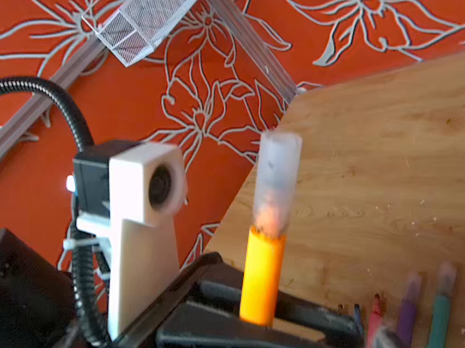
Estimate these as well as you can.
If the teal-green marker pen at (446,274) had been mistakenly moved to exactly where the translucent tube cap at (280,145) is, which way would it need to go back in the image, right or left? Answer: right
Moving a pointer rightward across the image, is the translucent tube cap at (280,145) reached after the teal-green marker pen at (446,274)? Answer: no
